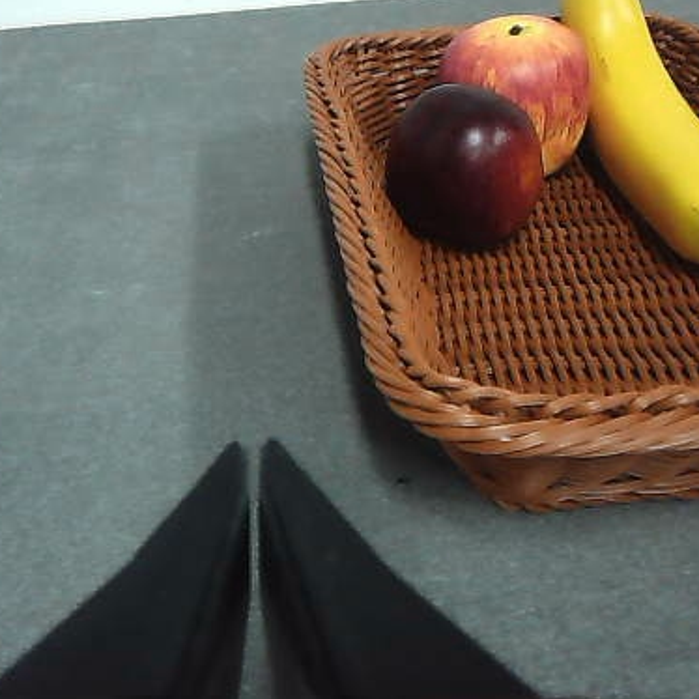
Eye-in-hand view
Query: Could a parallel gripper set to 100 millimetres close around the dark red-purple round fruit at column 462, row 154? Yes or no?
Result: yes
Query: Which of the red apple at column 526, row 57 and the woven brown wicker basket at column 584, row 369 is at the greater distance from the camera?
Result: the red apple
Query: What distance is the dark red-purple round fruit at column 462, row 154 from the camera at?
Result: roughly 0.33 metres
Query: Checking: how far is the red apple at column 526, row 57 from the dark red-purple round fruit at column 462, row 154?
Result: roughly 0.07 metres
